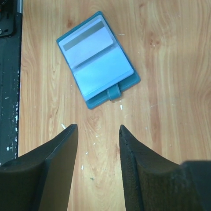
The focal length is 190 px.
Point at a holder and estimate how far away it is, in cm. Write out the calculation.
Location: (97, 59)
Edges: (73, 75), (121, 47)
Size in the image = sqrt((121 - 73)^2 + (75 - 47)^2) = 56 px
Actual size: about 9.9 cm
Depth = focal length * actual size / size in the image = 190 * 9.9 / 56 = 33.6 cm
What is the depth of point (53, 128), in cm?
35.7
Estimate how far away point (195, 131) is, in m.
0.29
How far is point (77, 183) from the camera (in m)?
0.33
